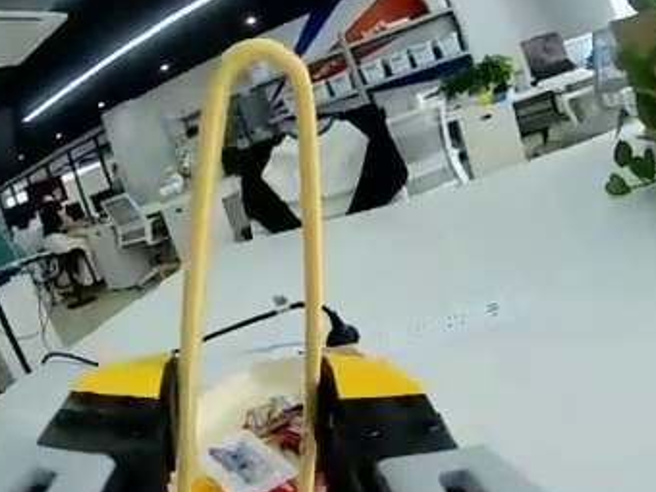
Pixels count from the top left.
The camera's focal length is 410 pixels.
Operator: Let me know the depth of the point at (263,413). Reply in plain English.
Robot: Seen from the camera, the point at (263,413) lies at a depth of 34.6 centimeters.
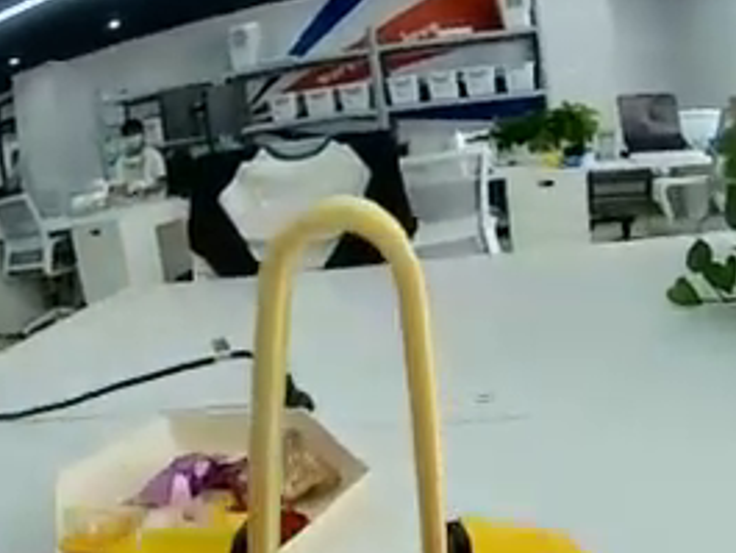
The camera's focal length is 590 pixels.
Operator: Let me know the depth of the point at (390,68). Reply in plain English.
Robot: Seen from the camera, the point at (390,68) lies at a depth of 479.8 centimeters.
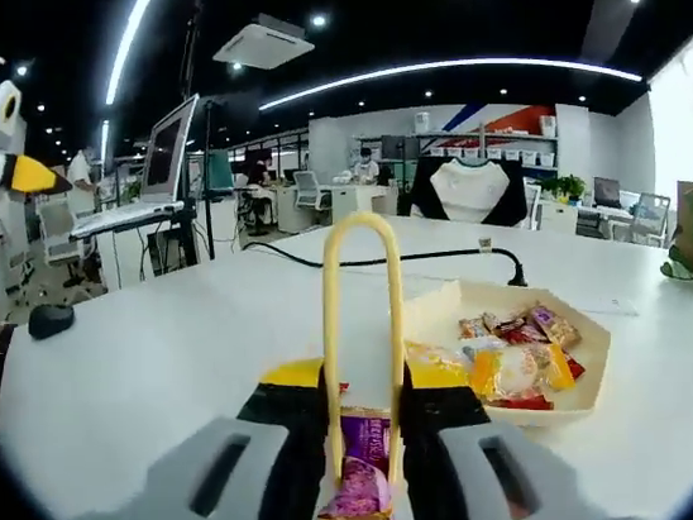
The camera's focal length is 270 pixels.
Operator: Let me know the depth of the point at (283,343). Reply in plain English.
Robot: Seen from the camera, the point at (283,343) lies at a depth of 24.4 centimeters.
